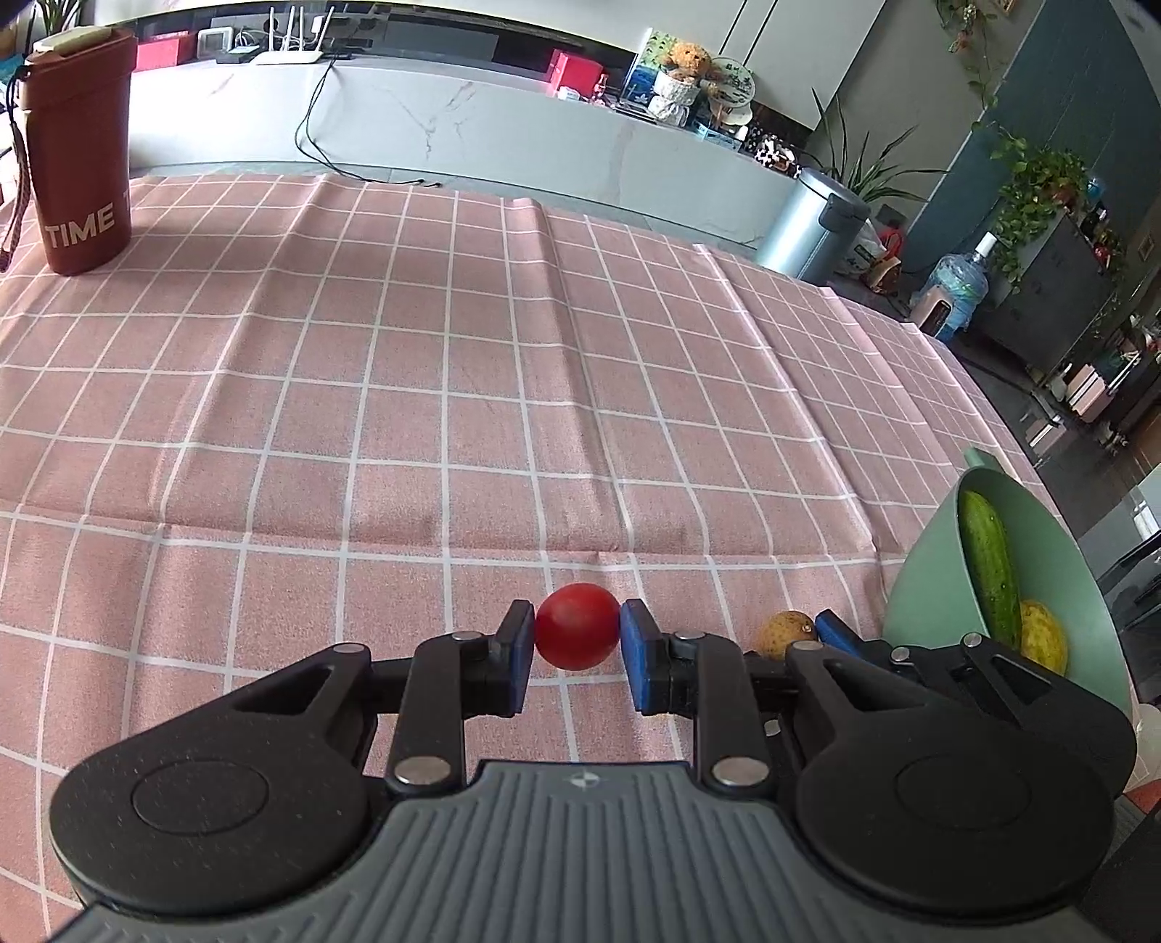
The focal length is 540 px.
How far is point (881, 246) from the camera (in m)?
1.81
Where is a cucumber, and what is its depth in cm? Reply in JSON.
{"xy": [989, 562], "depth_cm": 20.1}
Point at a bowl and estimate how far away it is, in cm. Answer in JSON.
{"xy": [936, 572], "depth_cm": 18.6}
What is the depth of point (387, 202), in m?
0.35
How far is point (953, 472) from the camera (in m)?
0.38
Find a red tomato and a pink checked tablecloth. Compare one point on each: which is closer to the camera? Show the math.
Red tomato: at (578, 625), depth: about 14.7 cm
Pink checked tablecloth: at (435, 405), depth: about 23.9 cm
Comparison: 14.7 < 23.9
Closer to the camera: red tomato
